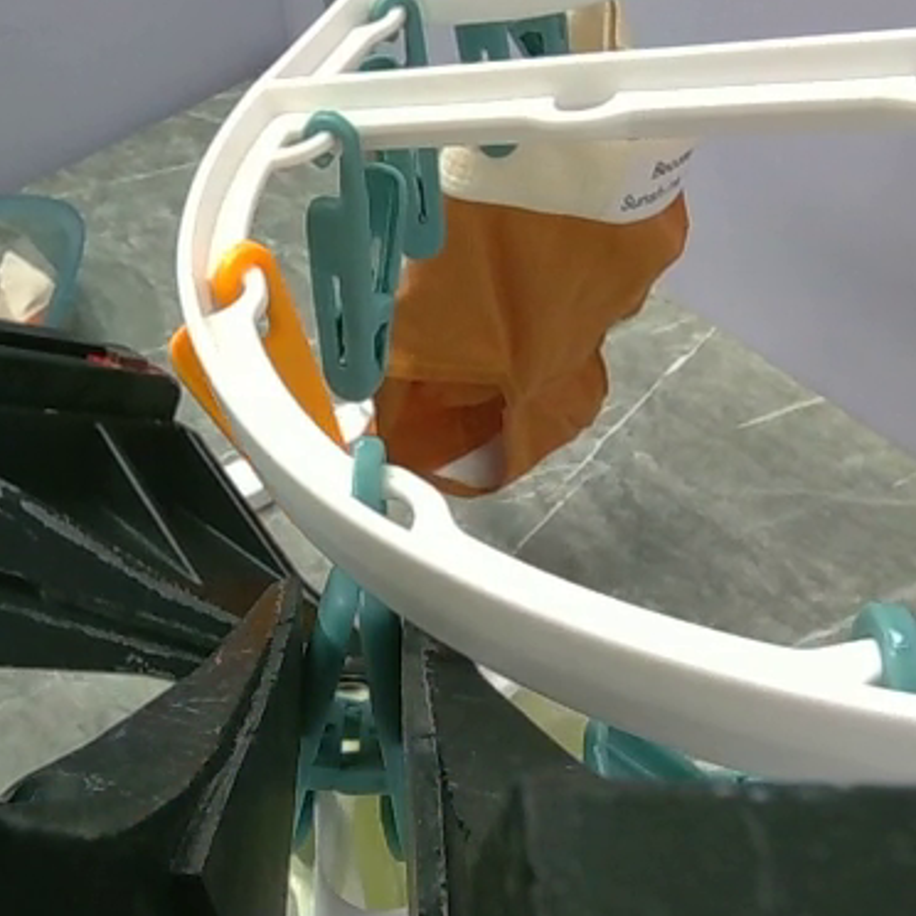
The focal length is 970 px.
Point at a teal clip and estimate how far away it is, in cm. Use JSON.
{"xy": [350, 225], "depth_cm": 20.6}
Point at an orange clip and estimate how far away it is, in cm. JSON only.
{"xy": [284, 336], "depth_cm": 16.7}
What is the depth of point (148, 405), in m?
0.221
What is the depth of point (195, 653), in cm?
18.0
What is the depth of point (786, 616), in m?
0.559
